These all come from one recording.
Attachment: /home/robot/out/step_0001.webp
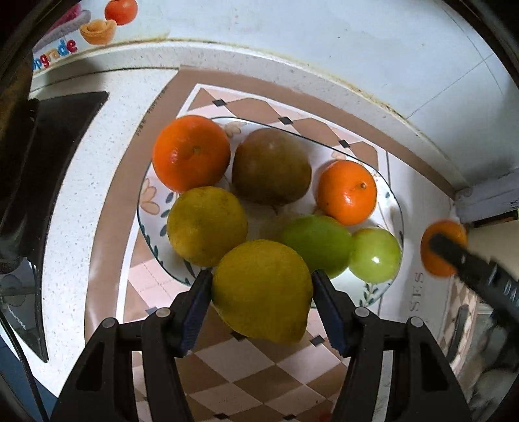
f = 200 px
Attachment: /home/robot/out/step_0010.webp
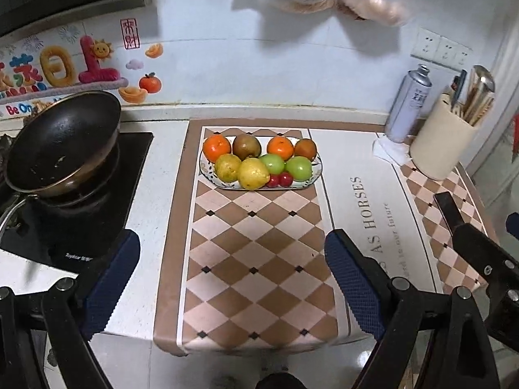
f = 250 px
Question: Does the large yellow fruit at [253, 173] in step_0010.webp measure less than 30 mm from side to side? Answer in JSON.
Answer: {"value": false}

